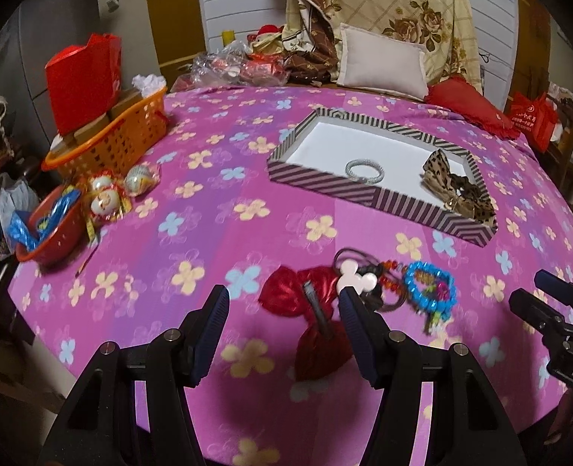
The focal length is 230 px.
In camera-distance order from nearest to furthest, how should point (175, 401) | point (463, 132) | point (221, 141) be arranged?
point (175, 401) → point (221, 141) → point (463, 132)

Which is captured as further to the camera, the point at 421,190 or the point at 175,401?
the point at 421,190

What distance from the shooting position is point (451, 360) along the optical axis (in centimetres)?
5.6

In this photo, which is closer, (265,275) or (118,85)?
(265,275)

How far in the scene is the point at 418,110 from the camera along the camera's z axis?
482 millimetres

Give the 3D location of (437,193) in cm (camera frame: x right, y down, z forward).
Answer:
(22.4, -6.0, 28.8)

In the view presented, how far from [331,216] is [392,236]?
7.8cm

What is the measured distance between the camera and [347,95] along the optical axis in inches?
22.39

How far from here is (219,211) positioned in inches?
11.46

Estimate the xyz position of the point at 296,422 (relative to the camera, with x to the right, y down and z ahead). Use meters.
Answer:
(0.009, 0.149, 0.137)

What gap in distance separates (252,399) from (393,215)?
25.9 cm

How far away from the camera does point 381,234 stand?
256 mm

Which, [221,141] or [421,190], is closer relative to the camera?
[421,190]

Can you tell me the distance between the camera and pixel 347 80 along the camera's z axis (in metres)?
0.773

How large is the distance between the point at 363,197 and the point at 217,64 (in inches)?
35.99

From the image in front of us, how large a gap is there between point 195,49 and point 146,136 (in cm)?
95.2

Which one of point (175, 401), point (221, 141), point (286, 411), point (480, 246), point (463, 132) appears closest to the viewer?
point (175, 401)

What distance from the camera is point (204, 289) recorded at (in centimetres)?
22.0

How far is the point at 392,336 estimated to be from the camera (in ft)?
0.241

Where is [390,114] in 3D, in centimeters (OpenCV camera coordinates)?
(25.0, -28.3, 46.1)

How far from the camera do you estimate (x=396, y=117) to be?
1.511 feet

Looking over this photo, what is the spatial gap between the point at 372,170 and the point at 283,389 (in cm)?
31.4

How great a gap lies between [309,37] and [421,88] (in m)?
0.520
